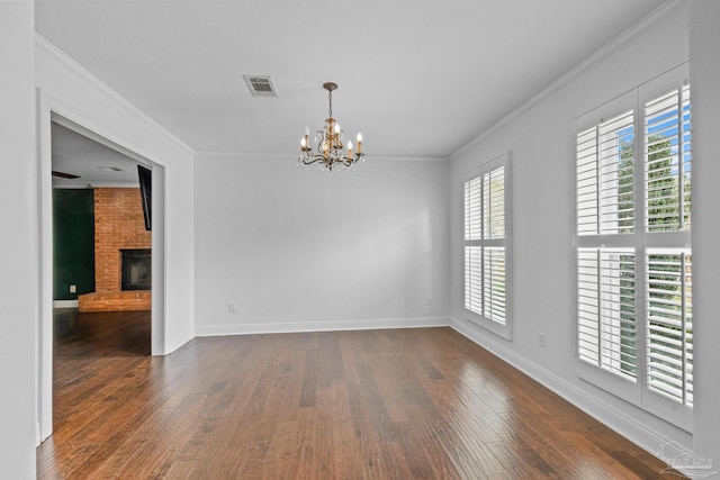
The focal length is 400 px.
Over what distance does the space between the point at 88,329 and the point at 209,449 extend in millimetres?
4595

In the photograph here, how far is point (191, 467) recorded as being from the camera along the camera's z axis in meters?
2.28

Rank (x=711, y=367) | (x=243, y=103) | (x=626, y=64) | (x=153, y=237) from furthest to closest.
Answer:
1. (x=153, y=237)
2. (x=243, y=103)
3. (x=626, y=64)
4. (x=711, y=367)

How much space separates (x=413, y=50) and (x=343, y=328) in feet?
13.3

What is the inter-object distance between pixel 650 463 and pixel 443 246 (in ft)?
13.2

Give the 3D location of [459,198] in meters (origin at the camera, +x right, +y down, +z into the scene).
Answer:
(1.42, -0.59, 5.70)

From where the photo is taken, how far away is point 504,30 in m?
2.54

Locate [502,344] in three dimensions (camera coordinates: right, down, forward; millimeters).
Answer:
(1550, 1140, 4359)

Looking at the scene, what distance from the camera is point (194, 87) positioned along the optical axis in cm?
337

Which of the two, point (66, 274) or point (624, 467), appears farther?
point (66, 274)

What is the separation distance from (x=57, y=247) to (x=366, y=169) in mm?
6243

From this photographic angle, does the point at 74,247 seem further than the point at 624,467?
Yes

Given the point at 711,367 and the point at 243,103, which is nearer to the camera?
the point at 711,367

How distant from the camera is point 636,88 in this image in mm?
2525

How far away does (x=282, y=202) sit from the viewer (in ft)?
19.0

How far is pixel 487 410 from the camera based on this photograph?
299 cm

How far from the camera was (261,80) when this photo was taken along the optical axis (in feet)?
10.6

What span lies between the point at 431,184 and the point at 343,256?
1.73 metres

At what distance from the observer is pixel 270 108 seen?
3896mm

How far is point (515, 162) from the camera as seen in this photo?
405cm

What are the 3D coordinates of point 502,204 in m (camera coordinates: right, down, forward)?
(1.55, -0.39, 4.35)

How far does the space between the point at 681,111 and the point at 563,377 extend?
2105 mm

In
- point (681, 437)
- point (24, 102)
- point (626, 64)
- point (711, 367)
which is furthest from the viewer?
point (626, 64)
